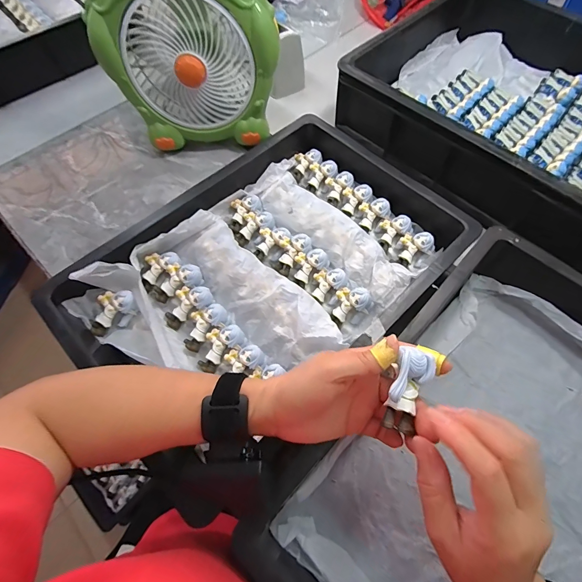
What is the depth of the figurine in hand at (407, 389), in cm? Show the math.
Edges: (424, 347), (401, 435)
Real span ≈ 6.6 cm
Span in pixels = √((424 − 401)² + (435 − 347)²) = 91 px
Focal length ≈ 340 px
Depth = focal length × real span / span in pixels = 340 × 6.6 / 91 = 24.7 cm
